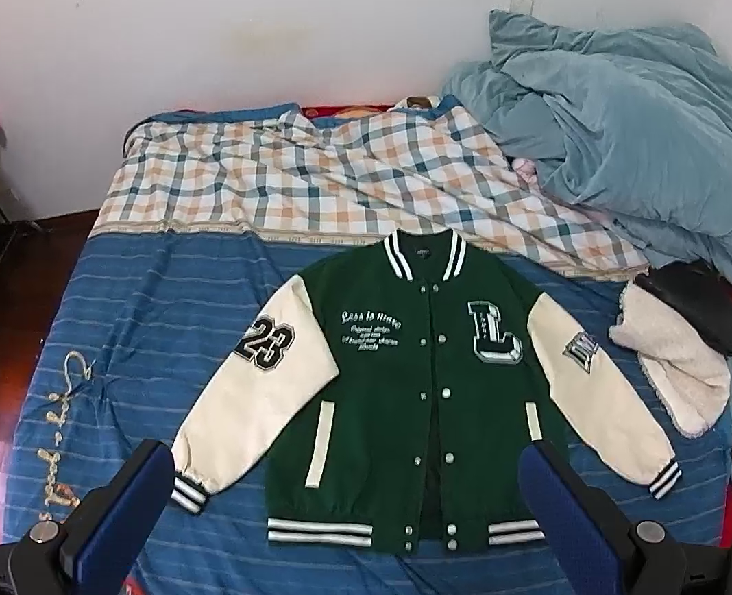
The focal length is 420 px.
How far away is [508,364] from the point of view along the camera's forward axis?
684 mm

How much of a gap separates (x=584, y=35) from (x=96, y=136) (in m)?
1.586

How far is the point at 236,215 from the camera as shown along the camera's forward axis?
92.1 cm

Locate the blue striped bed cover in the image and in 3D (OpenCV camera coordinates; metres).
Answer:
(149, 347), at (-0.410, 0.094, 0.724)

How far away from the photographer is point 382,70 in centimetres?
111.8

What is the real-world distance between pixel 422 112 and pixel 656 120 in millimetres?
602

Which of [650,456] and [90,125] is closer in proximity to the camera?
[650,456]

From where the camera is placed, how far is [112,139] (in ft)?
4.011

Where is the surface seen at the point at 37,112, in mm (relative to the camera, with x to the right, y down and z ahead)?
(-1165, -688, 1063)

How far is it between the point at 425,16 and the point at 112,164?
3.885 ft

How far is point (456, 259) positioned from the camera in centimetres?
81.4

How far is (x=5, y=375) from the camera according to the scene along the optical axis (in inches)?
42.34

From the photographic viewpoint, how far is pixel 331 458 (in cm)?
58.6

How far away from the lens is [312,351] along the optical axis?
0.688m

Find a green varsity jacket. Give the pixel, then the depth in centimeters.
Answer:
(409,373), 67.6 centimeters

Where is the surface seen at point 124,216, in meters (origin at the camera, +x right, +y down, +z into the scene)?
(-0.595, -0.207, 0.910)

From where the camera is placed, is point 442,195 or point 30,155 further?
point 30,155

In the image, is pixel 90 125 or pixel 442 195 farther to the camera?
pixel 90 125

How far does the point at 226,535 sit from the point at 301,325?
0.370 m
